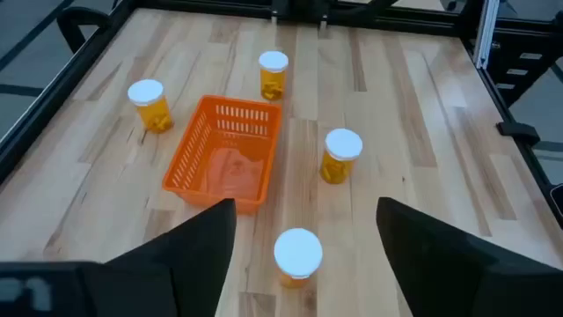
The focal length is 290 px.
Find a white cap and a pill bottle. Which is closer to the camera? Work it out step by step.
White cap: pixel (297, 247), depth ≈ 26.7 cm
Pill bottle: pixel (343, 141), depth ≈ 34.7 cm
Depths: 26.7 < 34.7
Answer: white cap
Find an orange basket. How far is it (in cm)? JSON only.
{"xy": [220, 168], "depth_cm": 38.9}
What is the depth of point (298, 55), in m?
0.554
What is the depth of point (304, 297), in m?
0.303
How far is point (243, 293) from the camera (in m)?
0.301
